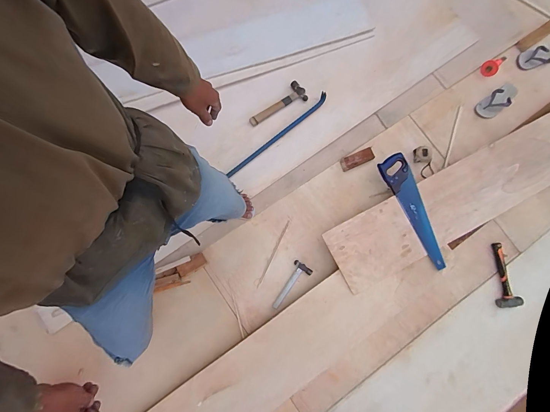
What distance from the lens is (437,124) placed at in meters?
1.480

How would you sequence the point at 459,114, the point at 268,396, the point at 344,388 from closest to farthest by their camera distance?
the point at 268,396 < the point at 344,388 < the point at 459,114

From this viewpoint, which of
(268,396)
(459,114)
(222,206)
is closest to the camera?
(222,206)

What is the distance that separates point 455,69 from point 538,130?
19.32 inches

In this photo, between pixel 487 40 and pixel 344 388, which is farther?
pixel 487 40

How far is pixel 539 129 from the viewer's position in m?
1.407

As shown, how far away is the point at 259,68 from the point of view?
4.724 ft

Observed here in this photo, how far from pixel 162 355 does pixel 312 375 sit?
0.660 meters

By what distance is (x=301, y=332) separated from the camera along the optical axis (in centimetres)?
120.4

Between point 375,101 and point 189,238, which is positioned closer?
point 189,238

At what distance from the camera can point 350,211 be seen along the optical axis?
138.3 centimetres

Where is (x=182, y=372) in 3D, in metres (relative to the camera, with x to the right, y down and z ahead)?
(-0.393, 0.711, 1.245)

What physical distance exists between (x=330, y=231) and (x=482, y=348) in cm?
91.6

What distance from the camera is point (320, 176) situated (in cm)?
141.1

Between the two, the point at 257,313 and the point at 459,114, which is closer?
the point at 257,313

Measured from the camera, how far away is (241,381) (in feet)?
3.874

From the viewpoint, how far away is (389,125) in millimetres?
1467

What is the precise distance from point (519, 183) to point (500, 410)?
0.992 m

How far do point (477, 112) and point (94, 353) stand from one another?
2.216 meters

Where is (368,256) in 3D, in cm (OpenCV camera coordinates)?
(39.9, 21.7, 124.9)

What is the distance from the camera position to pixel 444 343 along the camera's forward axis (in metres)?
1.421

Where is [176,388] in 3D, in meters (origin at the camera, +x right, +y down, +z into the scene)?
(-0.408, 0.754, 1.204)

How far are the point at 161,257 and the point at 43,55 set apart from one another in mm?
1208
